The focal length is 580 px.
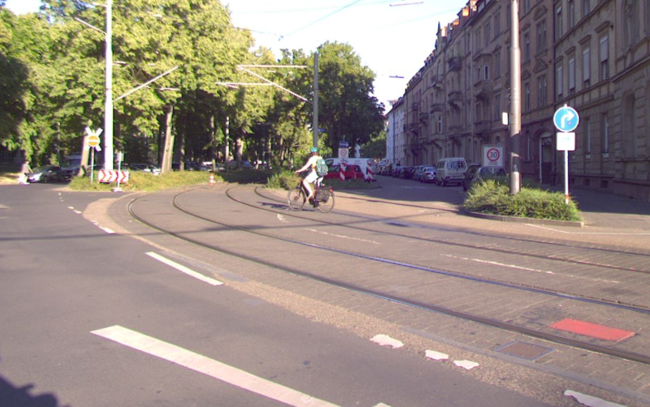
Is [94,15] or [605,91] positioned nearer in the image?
[605,91]

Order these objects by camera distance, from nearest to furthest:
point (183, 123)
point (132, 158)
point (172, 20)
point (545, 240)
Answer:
point (545, 240) → point (172, 20) → point (183, 123) → point (132, 158)

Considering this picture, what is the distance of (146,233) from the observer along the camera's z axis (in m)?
12.3

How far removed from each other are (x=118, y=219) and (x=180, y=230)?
351cm

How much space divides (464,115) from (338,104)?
17789 millimetres

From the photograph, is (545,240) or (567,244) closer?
(567,244)

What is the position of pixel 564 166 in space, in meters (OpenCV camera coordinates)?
(14.20, -2.03, 32.74)

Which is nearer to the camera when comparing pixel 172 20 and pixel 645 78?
pixel 645 78

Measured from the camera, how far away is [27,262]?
29.9 feet

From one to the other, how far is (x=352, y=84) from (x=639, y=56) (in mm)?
32558

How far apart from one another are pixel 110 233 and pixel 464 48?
54.8m

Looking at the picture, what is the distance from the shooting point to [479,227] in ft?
42.0

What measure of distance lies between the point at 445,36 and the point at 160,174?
4543 centimetres

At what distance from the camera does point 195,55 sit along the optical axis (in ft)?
137

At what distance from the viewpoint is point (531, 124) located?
1533 inches

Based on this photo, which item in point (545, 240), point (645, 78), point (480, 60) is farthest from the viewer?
point (480, 60)

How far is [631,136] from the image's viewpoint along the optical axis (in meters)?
22.8

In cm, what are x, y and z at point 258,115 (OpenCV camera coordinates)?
(-771, -1022, 7030)

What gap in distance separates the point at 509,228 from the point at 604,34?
17.1 m

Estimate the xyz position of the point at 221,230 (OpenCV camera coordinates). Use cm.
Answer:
(-209, 53, 1258)

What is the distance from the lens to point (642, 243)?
988cm

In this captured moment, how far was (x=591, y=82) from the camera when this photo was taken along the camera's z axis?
27.2 metres

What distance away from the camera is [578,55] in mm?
29418
